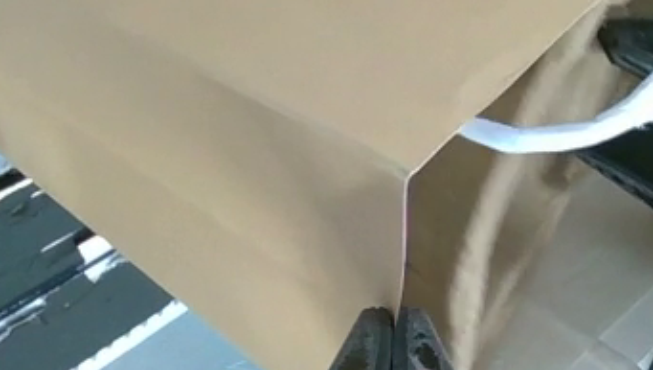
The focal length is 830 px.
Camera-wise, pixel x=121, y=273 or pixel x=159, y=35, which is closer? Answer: pixel x=159, y=35
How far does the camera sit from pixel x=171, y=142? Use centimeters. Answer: 18.2
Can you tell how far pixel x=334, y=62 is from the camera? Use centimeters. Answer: 14.7
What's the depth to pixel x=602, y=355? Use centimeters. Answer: 23.3
